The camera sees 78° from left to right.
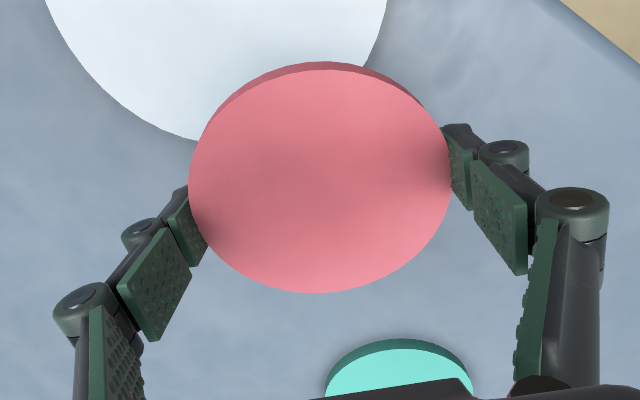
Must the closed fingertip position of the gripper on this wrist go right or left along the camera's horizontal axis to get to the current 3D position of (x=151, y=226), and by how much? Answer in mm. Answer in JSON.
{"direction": "left", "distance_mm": 64}

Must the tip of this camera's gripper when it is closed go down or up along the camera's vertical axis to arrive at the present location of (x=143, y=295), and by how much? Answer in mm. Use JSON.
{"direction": "down", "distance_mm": 34}

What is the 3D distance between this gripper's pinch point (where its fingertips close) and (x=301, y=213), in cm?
1.3

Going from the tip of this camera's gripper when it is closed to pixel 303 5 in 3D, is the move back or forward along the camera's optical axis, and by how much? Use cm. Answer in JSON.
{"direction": "forward", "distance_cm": 3.5}

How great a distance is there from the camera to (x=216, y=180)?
0.157 meters

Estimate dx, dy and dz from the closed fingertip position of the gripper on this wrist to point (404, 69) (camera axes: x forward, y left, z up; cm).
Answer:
(5.9, -4.9, 7.2)

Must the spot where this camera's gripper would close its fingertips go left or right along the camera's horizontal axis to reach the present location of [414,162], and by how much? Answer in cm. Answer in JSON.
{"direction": "right", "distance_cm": 3.8}

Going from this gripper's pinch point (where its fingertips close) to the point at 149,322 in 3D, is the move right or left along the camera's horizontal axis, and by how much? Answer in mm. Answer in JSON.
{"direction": "left", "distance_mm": 54}

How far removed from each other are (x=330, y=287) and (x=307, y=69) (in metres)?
0.107

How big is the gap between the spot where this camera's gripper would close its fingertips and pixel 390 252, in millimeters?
46

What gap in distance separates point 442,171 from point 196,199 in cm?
10.1

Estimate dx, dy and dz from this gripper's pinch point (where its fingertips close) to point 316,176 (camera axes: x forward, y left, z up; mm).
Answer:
(-11, 2, 6)

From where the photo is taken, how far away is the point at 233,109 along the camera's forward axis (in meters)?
0.141

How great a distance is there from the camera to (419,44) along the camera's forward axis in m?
0.223

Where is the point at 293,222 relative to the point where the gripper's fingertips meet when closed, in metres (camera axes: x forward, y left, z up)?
(0.001, 0.012, -0.014)

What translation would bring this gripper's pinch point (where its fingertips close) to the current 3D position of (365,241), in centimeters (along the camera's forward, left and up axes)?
(0.9, -2.0, -2.3)

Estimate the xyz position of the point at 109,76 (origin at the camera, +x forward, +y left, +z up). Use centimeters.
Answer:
(22.3, 11.9, 7.0)

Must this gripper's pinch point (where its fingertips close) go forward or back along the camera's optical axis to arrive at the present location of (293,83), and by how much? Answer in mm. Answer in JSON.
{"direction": "back", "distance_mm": 33}

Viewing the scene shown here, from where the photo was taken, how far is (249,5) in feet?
0.675

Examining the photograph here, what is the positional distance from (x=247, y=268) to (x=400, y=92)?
0.341ft
